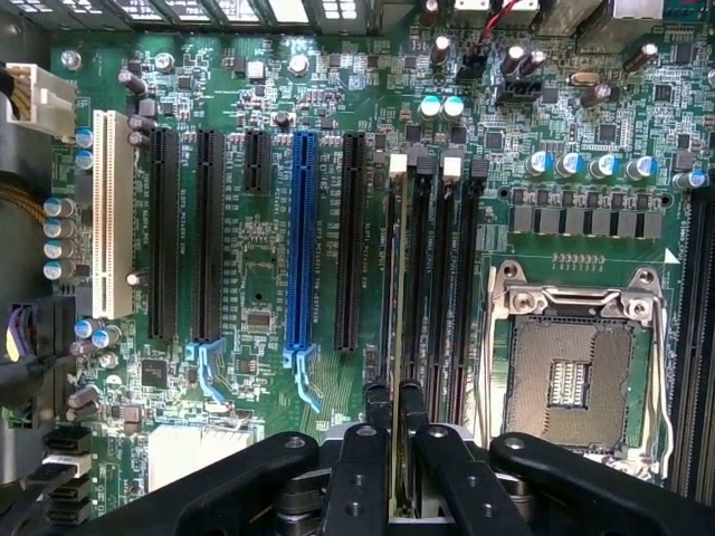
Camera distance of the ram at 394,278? 18.7 centimeters.
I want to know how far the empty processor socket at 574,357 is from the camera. 18.4 centimeters.
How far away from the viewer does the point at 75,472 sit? 19.5 centimeters.
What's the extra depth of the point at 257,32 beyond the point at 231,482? 9.9 centimeters.
